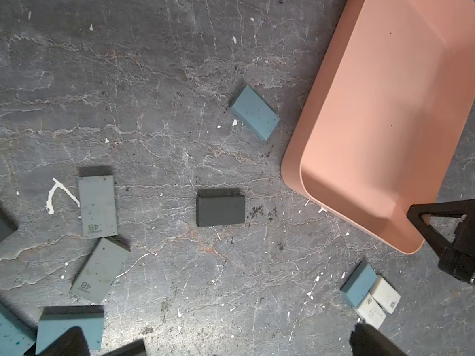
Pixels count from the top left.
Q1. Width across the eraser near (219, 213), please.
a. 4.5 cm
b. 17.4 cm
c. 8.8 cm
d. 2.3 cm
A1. a.

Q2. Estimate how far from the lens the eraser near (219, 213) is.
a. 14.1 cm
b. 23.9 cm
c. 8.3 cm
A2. b.

